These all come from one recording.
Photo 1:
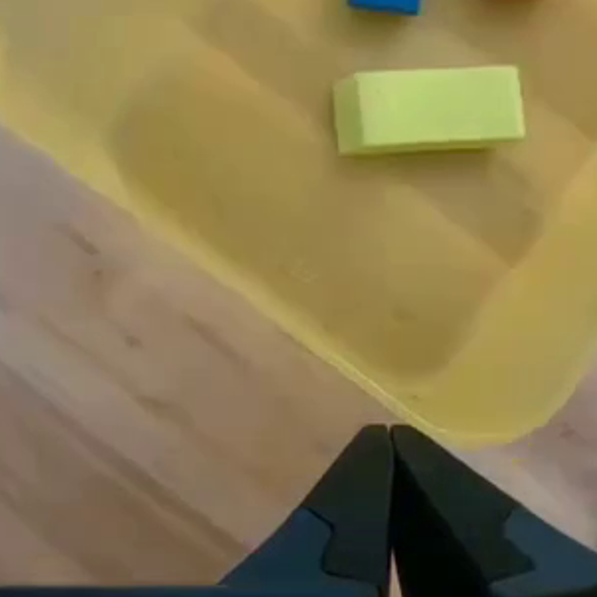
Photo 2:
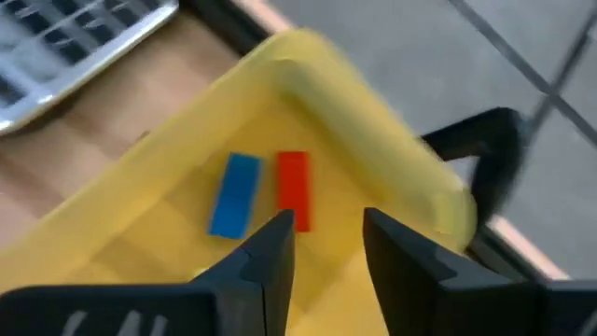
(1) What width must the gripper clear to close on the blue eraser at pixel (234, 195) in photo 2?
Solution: 0.021 metres
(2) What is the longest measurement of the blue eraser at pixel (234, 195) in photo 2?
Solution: 0.048 metres
